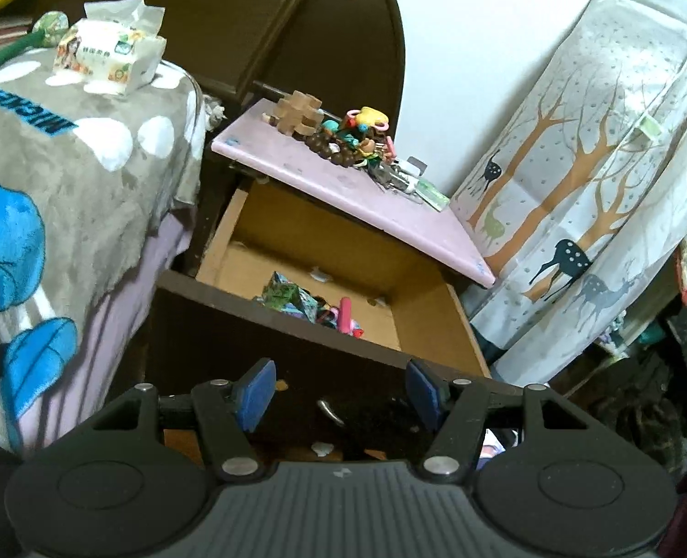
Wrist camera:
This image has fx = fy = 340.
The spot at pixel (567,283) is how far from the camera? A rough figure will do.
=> 497 millimeters
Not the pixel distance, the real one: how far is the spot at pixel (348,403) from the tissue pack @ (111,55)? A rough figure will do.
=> 462 millimeters
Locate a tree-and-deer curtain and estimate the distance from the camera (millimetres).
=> (587,174), 435 millimeters
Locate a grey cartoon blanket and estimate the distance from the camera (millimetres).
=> (60,170), 192 millimeters
